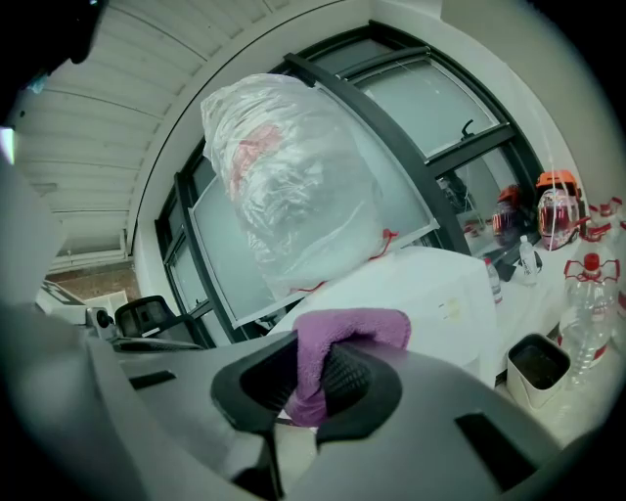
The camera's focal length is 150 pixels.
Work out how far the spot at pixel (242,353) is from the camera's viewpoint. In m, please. I'd estimate 0.063 meters.
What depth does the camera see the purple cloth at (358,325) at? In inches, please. Its depth is about 3.1 inches.
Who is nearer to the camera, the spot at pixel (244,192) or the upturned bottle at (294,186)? Should be the upturned bottle at (294,186).
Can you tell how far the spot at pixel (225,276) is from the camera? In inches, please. Roughly 45.0 inches.
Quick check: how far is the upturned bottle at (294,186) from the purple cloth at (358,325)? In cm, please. Roughly 15.8 centimeters.
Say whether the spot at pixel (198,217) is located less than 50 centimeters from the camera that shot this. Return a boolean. False
